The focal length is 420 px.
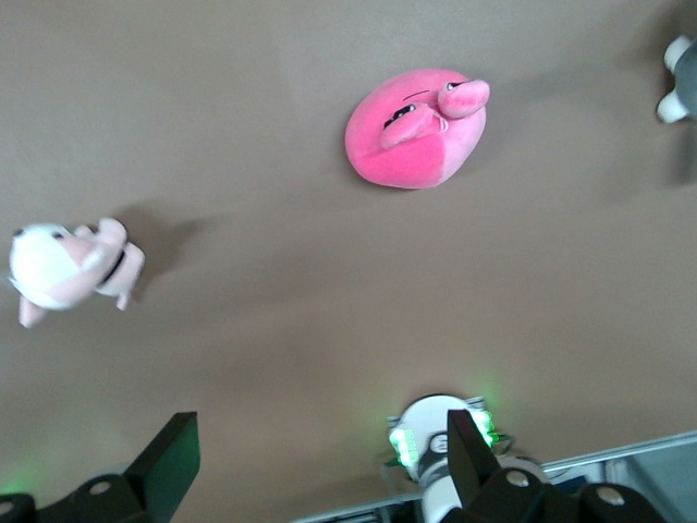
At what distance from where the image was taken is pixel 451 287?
721 mm

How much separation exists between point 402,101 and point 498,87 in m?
0.20

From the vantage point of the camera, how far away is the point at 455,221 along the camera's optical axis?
683 millimetres

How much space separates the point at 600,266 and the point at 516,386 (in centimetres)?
26.4

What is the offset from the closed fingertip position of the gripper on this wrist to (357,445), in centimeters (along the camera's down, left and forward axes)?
(30.2, -2.4, 67.2)

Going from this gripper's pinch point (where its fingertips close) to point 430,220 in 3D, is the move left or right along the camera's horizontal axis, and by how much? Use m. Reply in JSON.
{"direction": "right", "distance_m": 0.139}

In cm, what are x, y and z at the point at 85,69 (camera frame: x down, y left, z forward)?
(-28.2, 38.6, 60.6)

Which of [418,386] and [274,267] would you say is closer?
[274,267]

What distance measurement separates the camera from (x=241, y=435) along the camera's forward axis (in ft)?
2.71

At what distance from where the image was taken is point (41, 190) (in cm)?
66.4

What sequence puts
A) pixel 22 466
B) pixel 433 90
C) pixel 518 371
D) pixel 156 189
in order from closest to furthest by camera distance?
pixel 433 90 < pixel 156 189 < pixel 518 371 < pixel 22 466

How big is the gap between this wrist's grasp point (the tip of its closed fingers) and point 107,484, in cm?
7.8

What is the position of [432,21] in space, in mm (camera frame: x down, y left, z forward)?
(-338, -114, 585)

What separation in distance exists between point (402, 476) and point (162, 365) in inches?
20.69

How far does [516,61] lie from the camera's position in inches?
23.71

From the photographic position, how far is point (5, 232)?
68.7 cm

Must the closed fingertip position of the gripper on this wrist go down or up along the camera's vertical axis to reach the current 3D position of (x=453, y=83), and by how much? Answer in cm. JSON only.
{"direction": "up", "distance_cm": 25.8}

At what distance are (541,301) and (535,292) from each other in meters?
0.02

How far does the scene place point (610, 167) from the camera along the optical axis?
653 millimetres

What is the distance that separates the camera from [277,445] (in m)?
0.84

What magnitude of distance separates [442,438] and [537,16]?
0.66 meters

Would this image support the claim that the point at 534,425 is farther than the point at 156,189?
Yes

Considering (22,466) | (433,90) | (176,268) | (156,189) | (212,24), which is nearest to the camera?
(433,90)

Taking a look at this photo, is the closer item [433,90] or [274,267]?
[433,90]

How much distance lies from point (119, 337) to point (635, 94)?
0.93 meters

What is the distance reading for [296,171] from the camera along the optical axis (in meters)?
0.66

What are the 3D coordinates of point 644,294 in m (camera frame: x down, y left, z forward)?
(0.055, -0.510, 0.726)
